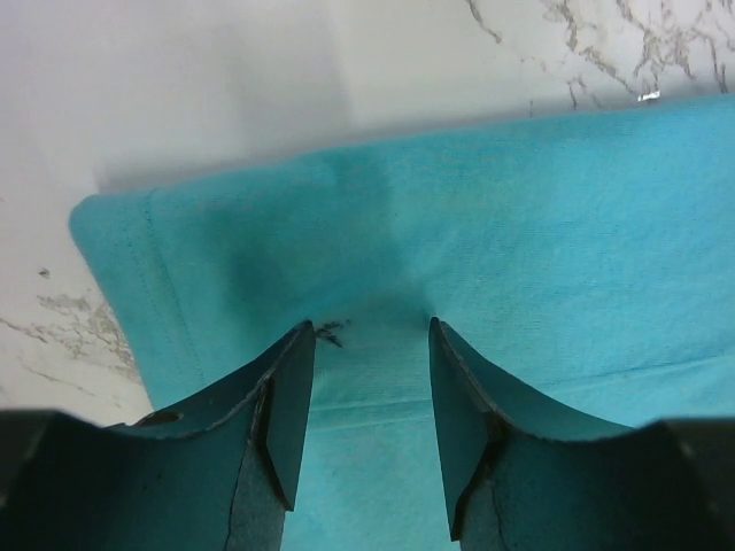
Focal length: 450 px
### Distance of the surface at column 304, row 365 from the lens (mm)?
129mm

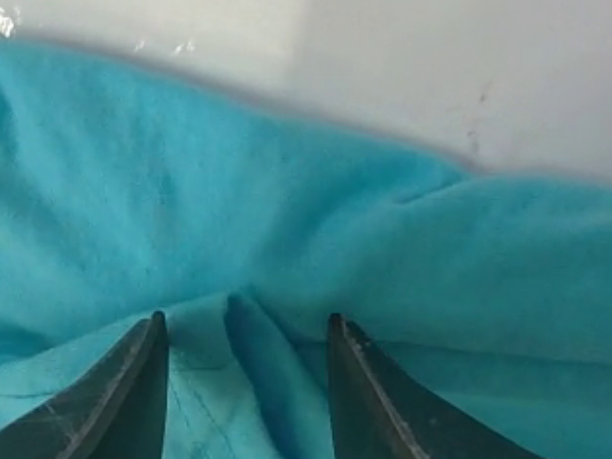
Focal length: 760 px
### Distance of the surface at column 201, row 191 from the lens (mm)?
157mm

